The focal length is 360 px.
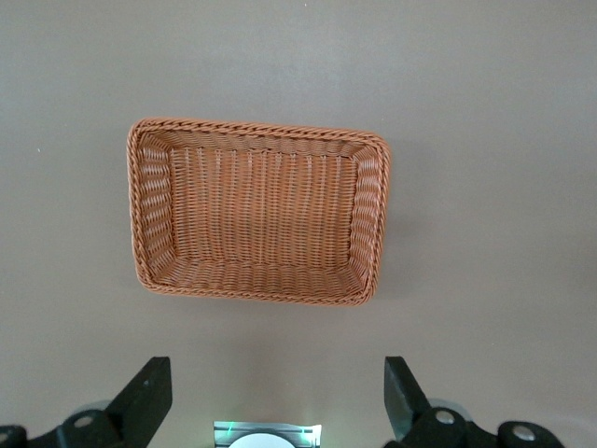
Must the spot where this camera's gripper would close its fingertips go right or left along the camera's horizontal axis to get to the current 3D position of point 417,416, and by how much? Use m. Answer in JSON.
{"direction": "right", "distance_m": 0.046}

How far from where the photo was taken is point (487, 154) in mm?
529

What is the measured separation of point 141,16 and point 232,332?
49.0cm

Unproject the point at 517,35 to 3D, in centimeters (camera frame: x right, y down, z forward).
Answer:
(29.5, -26.2, 48.9)

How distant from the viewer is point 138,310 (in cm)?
59.8

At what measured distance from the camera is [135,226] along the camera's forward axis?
49.5 cm

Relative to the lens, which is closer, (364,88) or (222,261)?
(364,88)

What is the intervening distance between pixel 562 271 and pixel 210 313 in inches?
22.54

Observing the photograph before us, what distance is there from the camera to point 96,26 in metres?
0.492

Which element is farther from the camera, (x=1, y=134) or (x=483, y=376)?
(x=483, y=376)

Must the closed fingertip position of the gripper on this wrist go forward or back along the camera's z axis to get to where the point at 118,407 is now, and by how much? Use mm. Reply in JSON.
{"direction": "back", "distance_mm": 50}

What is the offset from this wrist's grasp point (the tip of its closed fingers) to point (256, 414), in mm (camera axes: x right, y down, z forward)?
(-70, 274, 483)

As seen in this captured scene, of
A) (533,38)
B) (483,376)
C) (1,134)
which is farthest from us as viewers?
(483,376)

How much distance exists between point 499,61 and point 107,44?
54.4 cm

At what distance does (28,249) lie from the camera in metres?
0.573

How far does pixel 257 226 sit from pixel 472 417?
51.5 cm

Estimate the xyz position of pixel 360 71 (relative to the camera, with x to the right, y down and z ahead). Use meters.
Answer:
(0.082, -0.219, 0.503)

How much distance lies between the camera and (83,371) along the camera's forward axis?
0.629 metres

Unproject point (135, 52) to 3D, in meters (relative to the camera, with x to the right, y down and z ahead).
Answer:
(-0.231, -0.244, 0.499)

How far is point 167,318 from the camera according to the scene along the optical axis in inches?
23.67

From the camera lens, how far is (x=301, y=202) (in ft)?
1.797

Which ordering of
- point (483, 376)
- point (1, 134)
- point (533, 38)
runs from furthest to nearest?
point (483, 376)
point (1, 134)
point (533, 38)

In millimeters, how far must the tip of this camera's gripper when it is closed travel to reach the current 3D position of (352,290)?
380

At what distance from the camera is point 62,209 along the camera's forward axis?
1.825 feet

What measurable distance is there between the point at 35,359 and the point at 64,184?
322 mm

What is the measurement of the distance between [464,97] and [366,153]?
16.5 cm

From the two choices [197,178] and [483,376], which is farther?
[483,376]
